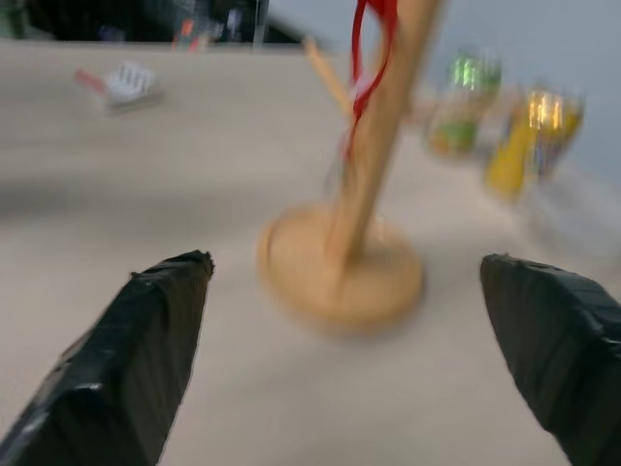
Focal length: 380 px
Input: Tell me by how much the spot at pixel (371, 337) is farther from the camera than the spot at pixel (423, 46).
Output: roughly 56 millimetres
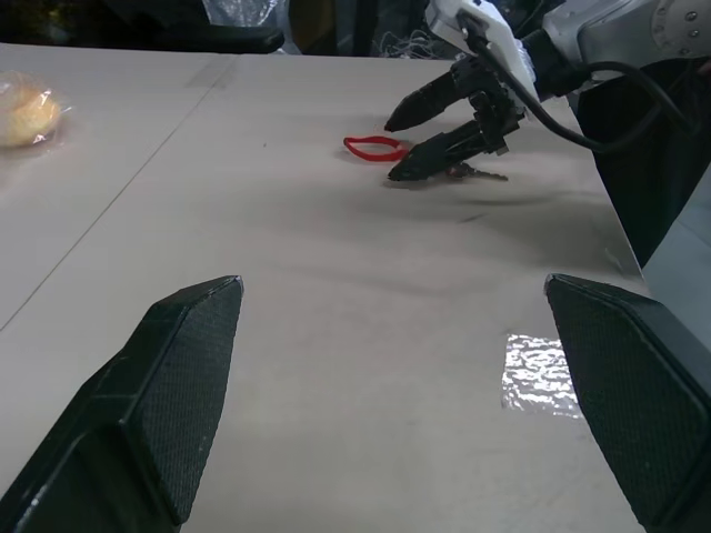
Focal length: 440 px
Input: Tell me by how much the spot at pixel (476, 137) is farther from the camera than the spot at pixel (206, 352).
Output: roughly 239 millimetres
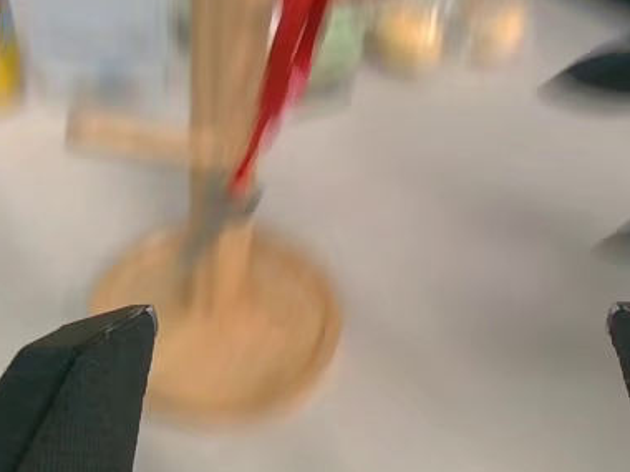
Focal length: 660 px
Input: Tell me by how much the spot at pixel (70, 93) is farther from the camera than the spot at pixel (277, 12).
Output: roughly 241 millimetres
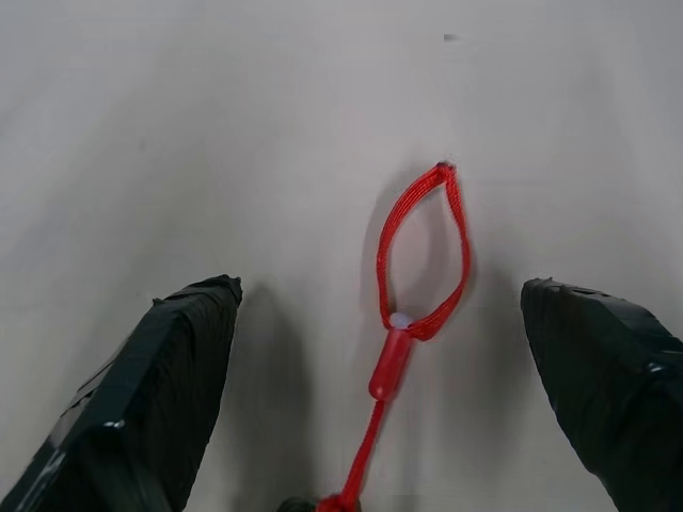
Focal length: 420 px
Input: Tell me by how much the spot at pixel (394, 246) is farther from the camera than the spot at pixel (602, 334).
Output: roughly 45 millimetres
